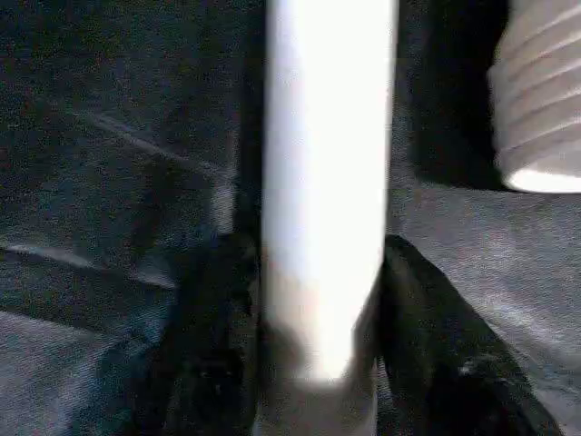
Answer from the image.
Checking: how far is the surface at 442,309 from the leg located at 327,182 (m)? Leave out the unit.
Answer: 0.041
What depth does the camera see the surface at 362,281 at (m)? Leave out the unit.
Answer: 0.096
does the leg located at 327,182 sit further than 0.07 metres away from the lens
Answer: Yep.
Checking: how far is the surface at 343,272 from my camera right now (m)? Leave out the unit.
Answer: 0.094
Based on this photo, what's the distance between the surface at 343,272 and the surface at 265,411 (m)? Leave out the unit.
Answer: 0.042
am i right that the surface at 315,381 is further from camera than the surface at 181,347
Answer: Yep.
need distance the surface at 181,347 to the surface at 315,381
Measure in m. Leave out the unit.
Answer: 0.039
